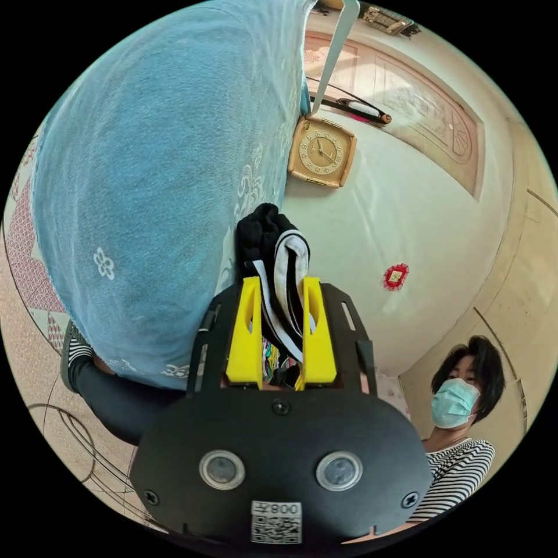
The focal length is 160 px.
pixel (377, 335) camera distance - 2.05 meters
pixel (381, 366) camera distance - 2.59 meters
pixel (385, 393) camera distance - 2.05 meters
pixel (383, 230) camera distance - 1.25 meters
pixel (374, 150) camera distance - 0.89 meters
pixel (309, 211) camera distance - 1.22 meters
